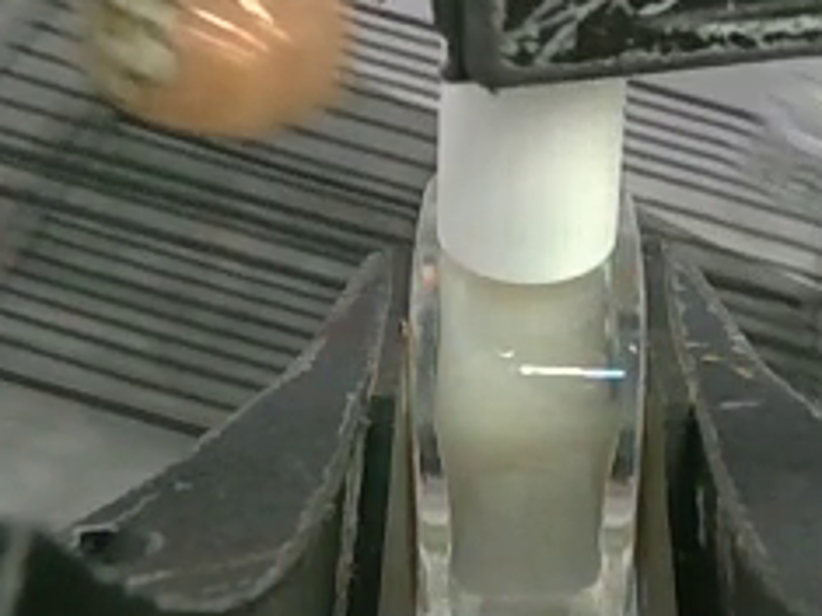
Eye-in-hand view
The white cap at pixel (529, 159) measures 0.6 in across.
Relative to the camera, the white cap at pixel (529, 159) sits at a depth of 4.5 in.
